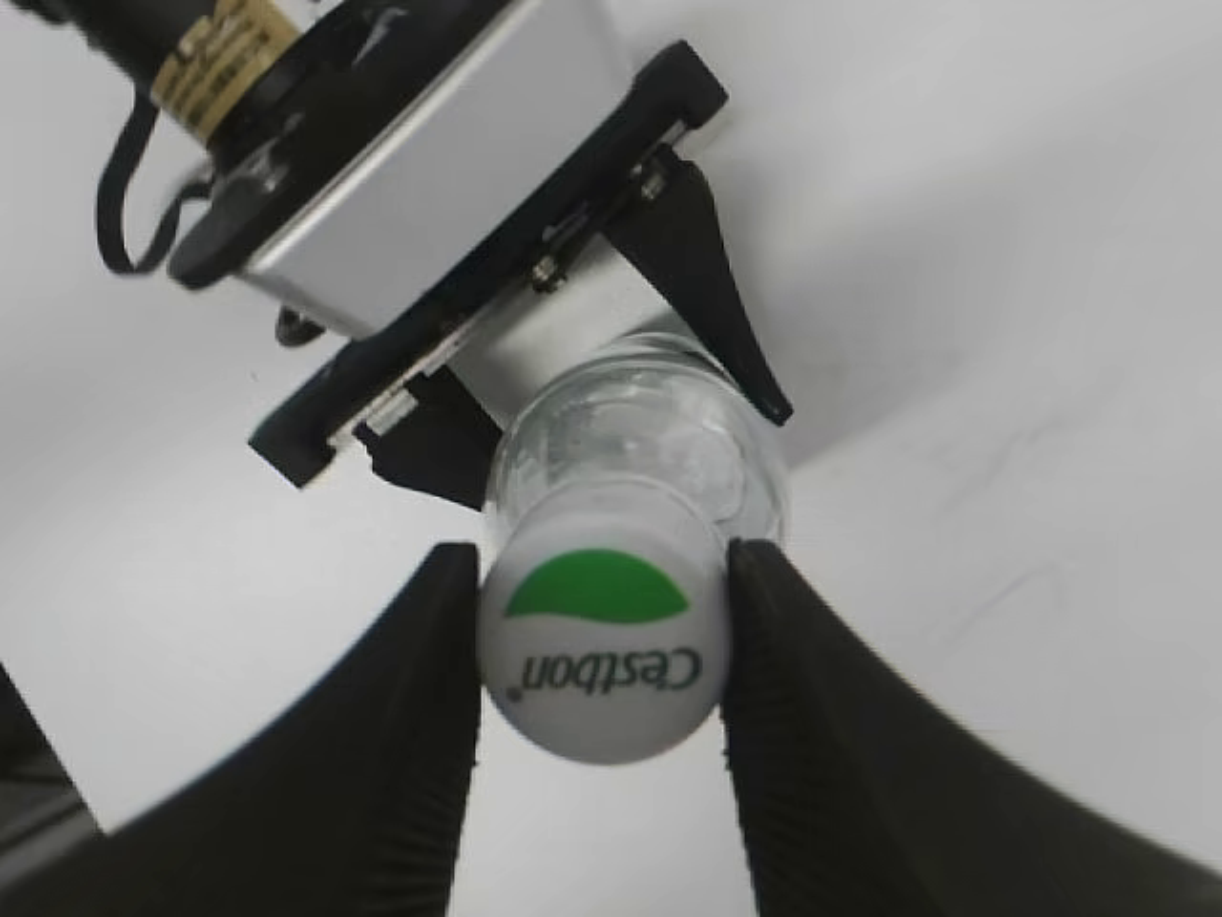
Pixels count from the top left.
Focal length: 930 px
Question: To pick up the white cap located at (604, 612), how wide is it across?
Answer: Roughly 2.9 cm.

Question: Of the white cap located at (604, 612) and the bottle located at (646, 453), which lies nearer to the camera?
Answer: The white cap.

